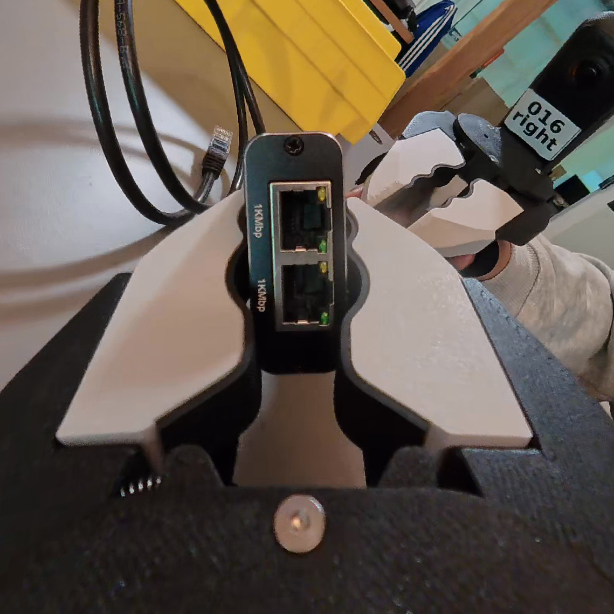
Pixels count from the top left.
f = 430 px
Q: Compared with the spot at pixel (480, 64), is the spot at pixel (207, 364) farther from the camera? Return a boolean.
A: False
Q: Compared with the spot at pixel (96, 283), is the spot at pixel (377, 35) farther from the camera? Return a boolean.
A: True
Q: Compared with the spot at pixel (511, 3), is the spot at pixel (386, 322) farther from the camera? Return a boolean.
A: False
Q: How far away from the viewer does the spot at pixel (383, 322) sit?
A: About 8 centimeters
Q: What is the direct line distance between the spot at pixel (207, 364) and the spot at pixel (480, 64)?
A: About 298 centimeters
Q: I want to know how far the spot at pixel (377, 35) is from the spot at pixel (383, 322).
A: About 52 centimeters
